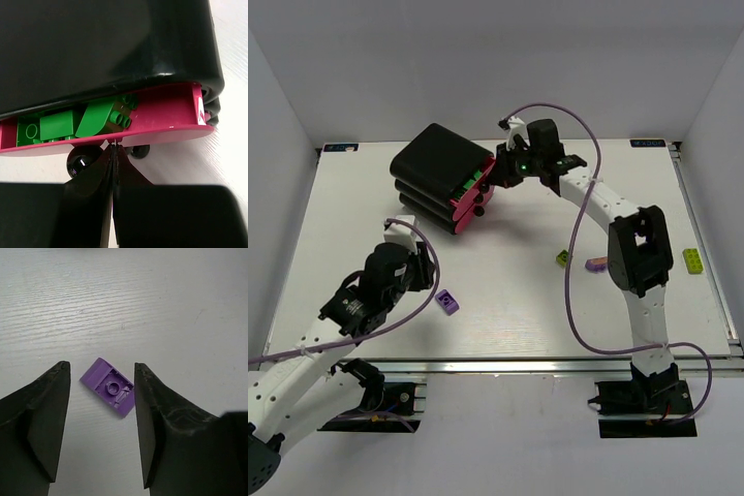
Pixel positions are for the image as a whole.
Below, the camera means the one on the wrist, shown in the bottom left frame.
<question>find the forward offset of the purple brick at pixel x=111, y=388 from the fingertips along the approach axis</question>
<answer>2.4in</answer>
